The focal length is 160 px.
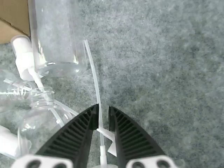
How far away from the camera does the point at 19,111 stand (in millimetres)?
158

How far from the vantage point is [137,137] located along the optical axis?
95mm

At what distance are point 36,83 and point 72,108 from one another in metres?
0.04

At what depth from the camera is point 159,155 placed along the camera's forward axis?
0.08m

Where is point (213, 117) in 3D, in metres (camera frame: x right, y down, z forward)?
(0.080, 0.026, 0.124)

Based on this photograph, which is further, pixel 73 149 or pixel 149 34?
pixel 149 34

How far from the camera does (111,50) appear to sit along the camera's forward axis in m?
0.15

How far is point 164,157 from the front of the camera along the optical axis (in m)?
0.08

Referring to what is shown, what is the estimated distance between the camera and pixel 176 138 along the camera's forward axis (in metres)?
0.13

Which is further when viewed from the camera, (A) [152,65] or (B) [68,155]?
(A) [152,65]

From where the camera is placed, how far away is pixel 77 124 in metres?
0.11

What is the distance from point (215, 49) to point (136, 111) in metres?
0.08

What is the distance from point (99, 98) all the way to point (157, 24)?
0.08m

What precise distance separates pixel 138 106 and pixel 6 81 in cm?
13.0

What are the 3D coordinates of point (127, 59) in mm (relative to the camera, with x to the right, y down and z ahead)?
(16, -22, 142)

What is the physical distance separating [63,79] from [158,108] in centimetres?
9.2

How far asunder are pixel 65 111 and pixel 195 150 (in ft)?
0.36

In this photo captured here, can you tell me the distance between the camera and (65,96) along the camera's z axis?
0.15m

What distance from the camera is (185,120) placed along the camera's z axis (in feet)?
0.42

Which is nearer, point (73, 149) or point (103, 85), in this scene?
point (73, 149)

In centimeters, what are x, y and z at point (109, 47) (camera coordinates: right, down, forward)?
(-0.1, -3.4, 14.8)
